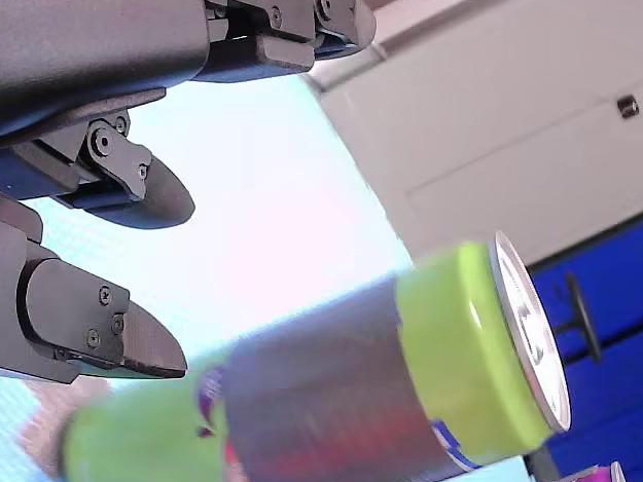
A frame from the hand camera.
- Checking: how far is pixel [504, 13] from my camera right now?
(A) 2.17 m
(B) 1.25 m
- (A)
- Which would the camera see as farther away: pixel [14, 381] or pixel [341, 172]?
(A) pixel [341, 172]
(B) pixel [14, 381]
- (A)
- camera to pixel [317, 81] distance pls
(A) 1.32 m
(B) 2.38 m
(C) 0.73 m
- (B)
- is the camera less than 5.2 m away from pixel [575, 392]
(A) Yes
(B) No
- (A)
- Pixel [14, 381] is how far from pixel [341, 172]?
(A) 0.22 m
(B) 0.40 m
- (B)
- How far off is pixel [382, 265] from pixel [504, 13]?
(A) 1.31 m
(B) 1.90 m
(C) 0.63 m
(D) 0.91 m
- (B)
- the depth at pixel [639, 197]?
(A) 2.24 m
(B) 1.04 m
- (A)
